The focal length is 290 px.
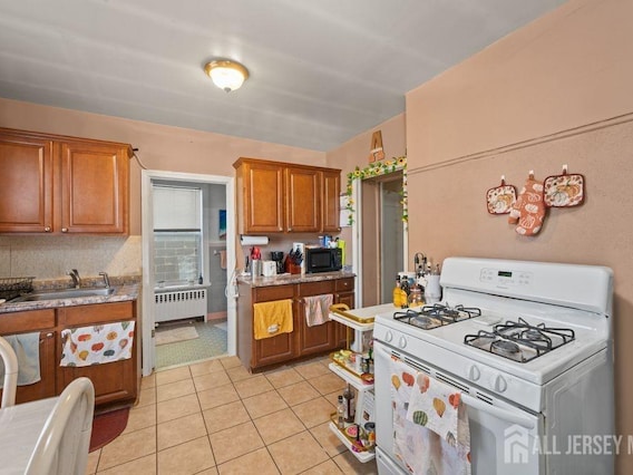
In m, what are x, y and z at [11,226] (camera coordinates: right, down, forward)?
(-2.34, -0.08, 2.26)

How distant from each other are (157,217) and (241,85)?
3111mm

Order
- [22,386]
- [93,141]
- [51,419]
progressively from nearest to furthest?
[51,419]
[22,386]
[93,141]

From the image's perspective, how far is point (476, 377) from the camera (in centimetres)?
109

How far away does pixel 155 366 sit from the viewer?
3144 mm

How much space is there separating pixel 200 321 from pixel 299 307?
7.95 feet

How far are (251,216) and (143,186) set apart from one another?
3.66ft

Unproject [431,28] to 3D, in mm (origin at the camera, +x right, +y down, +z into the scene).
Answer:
(663, -1199, 1659)

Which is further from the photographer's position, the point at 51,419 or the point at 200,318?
the point at 200,318

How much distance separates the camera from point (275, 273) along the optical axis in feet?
10.9

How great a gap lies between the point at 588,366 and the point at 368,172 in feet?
8.22

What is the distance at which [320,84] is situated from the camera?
227cm

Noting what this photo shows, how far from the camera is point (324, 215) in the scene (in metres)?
3.61

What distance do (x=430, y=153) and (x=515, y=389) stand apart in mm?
1673

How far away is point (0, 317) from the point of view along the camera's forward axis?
1996 mm

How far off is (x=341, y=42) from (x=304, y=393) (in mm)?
2708

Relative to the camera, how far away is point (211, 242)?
4783 mm

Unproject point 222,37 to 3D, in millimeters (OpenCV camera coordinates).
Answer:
(-559, -1189, 1734)

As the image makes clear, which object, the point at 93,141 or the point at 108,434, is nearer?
the point at 108,434

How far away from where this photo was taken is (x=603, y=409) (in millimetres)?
1246

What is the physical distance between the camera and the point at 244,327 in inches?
122

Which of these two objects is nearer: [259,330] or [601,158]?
[601,158]

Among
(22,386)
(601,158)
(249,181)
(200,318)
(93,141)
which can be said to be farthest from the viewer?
(200,318)
